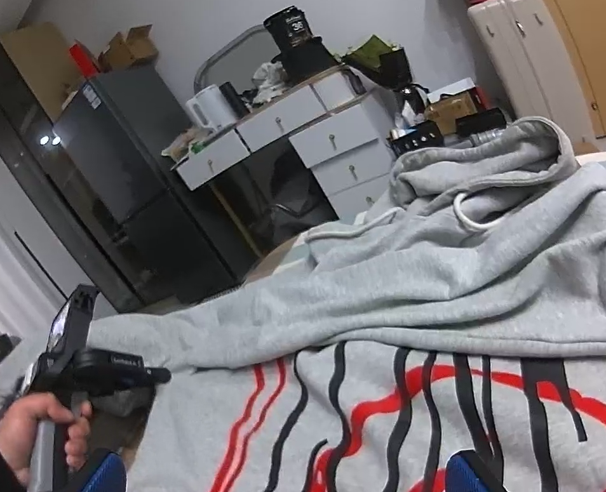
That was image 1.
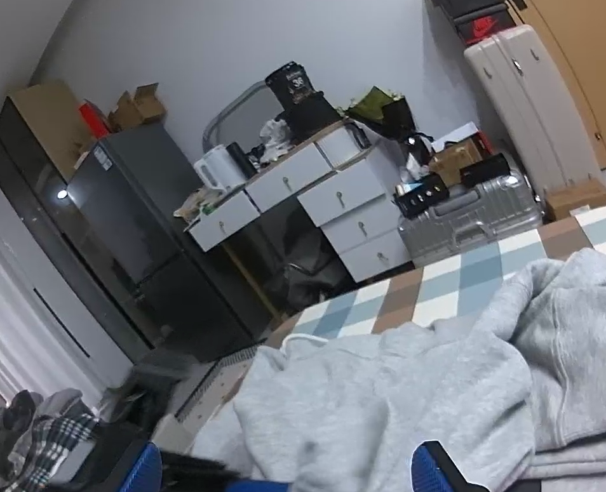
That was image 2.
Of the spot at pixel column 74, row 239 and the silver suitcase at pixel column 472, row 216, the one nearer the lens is the silver suitcase at pixel column 472, row 216.
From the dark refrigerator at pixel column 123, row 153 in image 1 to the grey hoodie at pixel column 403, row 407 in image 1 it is 197.3 centimeters.
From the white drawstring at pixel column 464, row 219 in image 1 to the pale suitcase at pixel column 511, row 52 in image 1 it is 113.5 centimeters.
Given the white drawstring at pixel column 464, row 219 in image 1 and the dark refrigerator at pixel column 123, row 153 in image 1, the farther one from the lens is the dark refrigerator.
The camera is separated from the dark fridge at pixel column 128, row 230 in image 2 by 199.6 centimeters.
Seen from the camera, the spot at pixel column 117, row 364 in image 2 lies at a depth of 273.1 centimeters.
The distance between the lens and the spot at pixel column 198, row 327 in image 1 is 49.1 centimeters.
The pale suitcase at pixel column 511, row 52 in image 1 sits 110.3 centimeters from the camera.
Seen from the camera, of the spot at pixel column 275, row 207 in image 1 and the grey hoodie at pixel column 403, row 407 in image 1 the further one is the spot at pixel column 275, row 207 in image 1.
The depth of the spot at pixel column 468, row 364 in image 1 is 24.7 centimeters.
